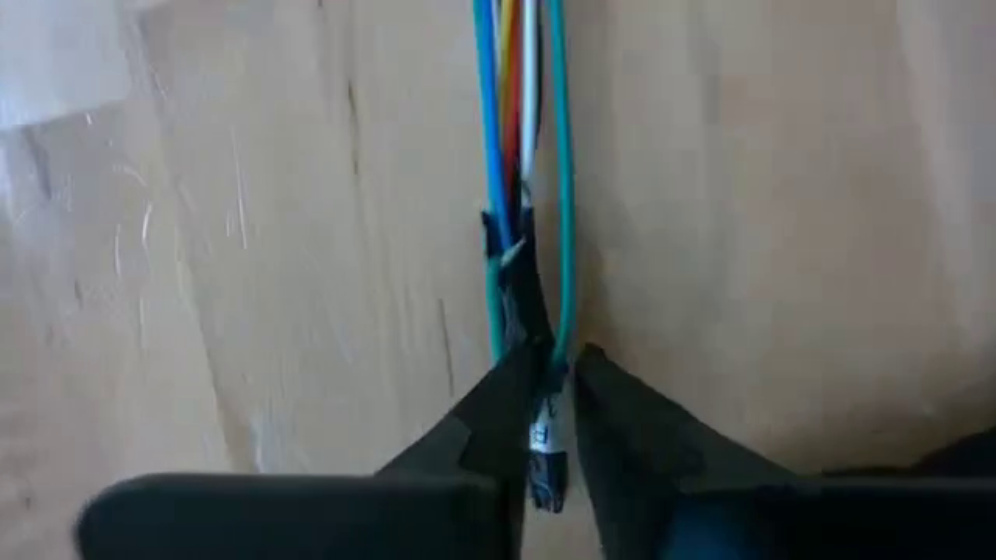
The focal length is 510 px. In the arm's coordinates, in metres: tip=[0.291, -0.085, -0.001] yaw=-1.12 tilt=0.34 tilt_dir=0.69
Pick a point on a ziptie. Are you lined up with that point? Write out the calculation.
Ziptie: at (522, 296)
Going straight down, the gripper lands at: (548, 372)
Error right in the picture ~ -0.006 m
Error up in the picture ~ 0.016 m
Picture right, in the arm's axes = (cos(yaw), sin(yaw)) = (cos(-1.12), sin(-1.12)) = (0.436, -0.900)
Picture up, in the arm's axes = (-sin(yaw), cos(yaw)) = (0.900, 0.436)
Move = error right * picture right + error up * picture up = -0.006 * (0.436, -0.900) + 0.016 * (0.900, 0.436) = (0.012, 0.012) m
New position = tip + move = (0.291, -0.085) + (0.012, 0.012) = (0.303, -0.073) m
Length of the move = sqrt(0.012**2 + 0.012**2) = 0.017 m
Lined up (within 0.02 m)? 0.017 < 0.02, so yes
